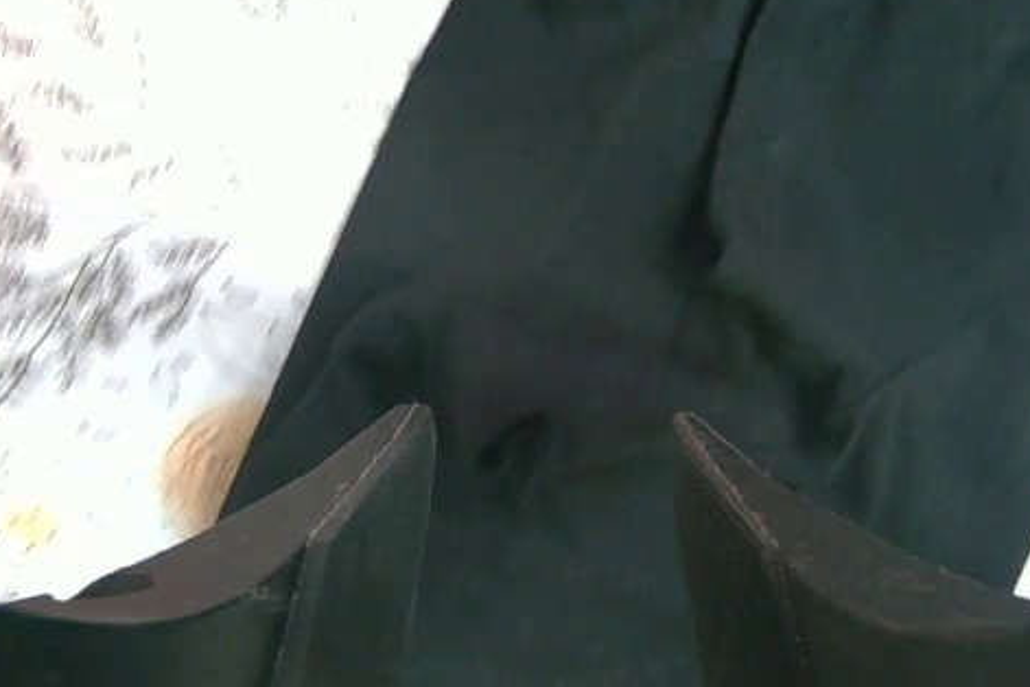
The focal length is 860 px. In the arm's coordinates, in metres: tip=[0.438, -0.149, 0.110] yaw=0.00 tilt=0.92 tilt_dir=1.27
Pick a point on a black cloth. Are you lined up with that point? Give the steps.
Black cloth: at (810, 112)
Spot straight below the gripper: (432, 390)
Gap right in the image: about 0.108 m
Gap up in the image: about 0.080 m
Image right, in the arm's axes = (cos(yaw), sin(yaw)) = (cos(0.00), sin(0.00)) = (1.000, 0.000)
Image up, in the arm's axes = (-sin(yaw), cos(yaw)) = (0.000, 1.000)
Move = gap right * image right + gap up * image up = 0.108 * (1.000, 0.000) + 0.080 * (0.000, 1.000) = (0.108, 0.080) m
Goal = tip + move = (0.438, -0.149) + (0.108, 0.080) = (0.546, -0.069) m
Length of the move = sqrt(0.108^2 + 0.080^2) = 0.134 m
Lined up (within 0.02 m)? 0.134 >= 0.02, so no
